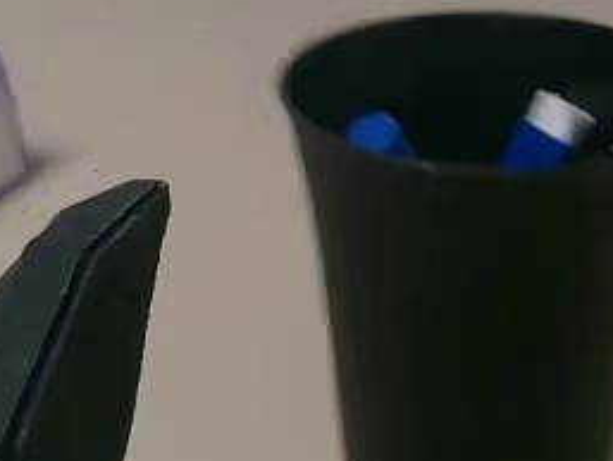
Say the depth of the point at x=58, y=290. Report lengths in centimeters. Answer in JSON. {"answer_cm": 9.5}
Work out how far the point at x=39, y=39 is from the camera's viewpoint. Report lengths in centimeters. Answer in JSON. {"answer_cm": 58.9}
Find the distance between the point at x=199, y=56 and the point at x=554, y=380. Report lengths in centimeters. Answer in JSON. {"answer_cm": 40.0}
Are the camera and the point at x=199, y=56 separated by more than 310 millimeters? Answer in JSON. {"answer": true}
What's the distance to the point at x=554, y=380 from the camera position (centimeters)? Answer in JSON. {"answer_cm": 18.6}
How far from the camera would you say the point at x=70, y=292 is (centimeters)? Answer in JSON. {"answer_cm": 9.6}
